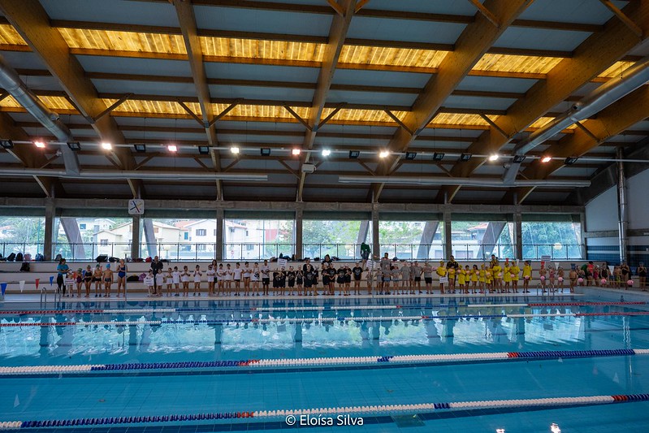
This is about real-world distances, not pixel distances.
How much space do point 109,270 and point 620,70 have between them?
54.2ft

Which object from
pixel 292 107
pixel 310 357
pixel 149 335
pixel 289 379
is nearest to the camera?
pixel 289 379

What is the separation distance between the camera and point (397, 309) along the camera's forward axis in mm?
10344

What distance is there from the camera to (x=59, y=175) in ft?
43.4

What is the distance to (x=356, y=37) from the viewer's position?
31.1ft

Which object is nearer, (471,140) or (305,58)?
(305,58)

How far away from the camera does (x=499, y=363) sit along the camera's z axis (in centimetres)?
570

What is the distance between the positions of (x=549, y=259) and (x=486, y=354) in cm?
996

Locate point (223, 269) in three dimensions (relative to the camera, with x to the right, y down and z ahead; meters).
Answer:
(-3.67, 1.92, 14.48)

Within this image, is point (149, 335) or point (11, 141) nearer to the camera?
point (149, 335)

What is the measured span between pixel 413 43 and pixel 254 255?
11.3m

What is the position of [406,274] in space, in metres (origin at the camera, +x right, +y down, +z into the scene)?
(2.83, 1.99, 13.71)

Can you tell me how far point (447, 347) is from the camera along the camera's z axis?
21.1ft

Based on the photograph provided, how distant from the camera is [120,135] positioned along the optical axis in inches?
558

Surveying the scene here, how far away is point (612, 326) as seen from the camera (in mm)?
8305

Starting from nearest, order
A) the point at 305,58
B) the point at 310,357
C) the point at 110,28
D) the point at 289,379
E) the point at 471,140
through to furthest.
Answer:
the point at 289,379
the point at 310,357
the point at 110,28
the point at 305,58
the point at 471,140

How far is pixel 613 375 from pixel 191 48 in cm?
957

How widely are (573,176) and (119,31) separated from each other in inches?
746

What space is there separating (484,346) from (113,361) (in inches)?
223

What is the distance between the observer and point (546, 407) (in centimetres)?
415

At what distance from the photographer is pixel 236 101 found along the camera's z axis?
472 inches

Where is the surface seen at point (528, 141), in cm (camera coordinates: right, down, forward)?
(652, -239, 1271)

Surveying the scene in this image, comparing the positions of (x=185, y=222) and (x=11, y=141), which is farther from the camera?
(x=185, y=222)
